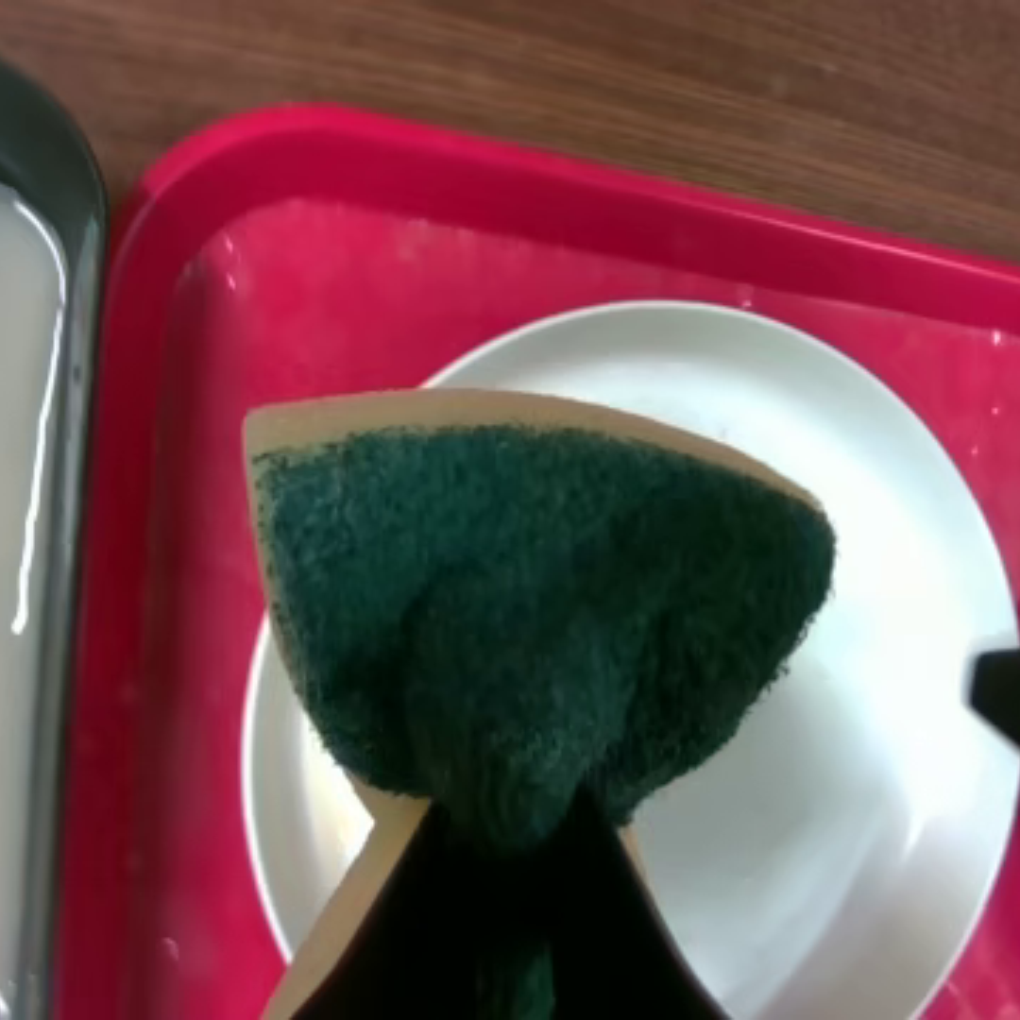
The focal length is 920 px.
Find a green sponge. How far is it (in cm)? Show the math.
Position in the image: (548, 568)
Endpoints: (273, 623), (803, 623)
Apparent span = 803 - 273 = 530 px
Actual span ≈ 5.5 cm
Distance from the camera = focal length · actual span / apparent span = 920 · 5.5 / 530 = 9.5 cm
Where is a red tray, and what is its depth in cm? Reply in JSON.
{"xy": [344, 242], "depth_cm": 20.0}
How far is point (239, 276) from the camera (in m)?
0.19
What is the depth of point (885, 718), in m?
0.25
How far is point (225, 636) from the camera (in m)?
0.19
